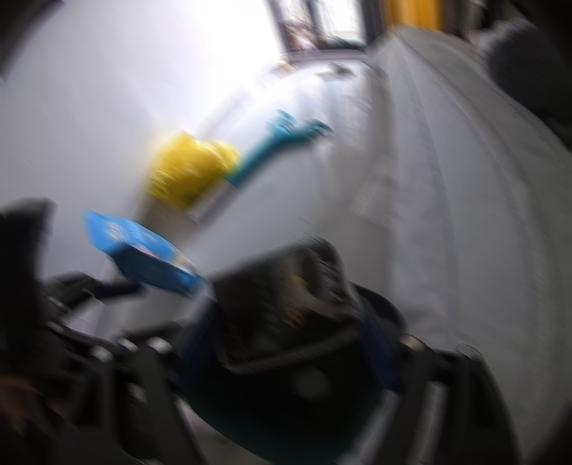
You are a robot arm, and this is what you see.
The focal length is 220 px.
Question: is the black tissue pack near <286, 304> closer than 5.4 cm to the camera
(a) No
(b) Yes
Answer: (a)

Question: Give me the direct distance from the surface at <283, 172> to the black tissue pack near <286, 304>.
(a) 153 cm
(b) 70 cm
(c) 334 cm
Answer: (b)

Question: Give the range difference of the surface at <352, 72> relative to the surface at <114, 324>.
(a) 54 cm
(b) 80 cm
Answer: (a)

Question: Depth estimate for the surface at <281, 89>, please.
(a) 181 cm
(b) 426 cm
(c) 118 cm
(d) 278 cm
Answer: (c)

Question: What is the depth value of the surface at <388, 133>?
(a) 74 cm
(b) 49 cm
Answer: (a)

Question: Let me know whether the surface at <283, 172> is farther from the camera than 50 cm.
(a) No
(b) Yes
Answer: (b)

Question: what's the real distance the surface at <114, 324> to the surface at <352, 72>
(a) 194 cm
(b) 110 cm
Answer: (a)

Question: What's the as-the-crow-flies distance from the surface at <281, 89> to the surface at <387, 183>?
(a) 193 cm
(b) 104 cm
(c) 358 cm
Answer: (b)

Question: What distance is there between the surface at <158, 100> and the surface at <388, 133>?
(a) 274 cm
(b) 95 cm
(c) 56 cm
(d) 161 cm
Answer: (b)

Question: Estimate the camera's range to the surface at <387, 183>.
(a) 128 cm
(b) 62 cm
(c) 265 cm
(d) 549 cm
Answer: (b)

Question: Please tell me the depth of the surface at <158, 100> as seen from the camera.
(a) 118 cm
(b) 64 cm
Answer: (b)

